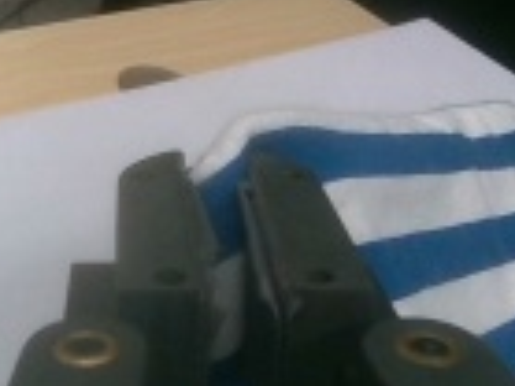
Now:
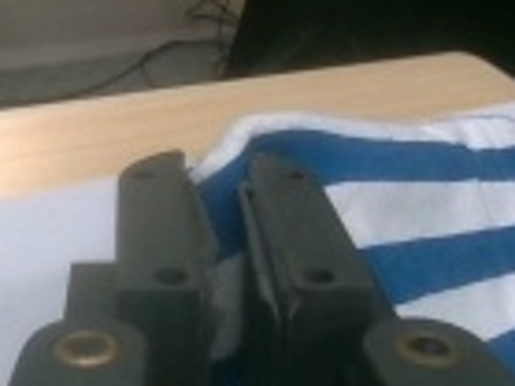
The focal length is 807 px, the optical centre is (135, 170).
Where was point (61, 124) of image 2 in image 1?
out of view
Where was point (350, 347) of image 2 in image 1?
on the gripper
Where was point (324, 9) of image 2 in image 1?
out of view
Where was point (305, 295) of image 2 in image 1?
on the gripper
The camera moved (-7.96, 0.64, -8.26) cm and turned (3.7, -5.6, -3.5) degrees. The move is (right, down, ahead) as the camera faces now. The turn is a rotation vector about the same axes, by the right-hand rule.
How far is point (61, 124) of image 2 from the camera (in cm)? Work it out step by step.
Match in image 1: out of view, so can't triangulate
Depth by eye ~ 50.7 cm
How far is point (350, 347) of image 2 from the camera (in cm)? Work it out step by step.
Match in image 1: it moves with the camera, so can't triangulate
Depth by eye ~ 7.8 cm
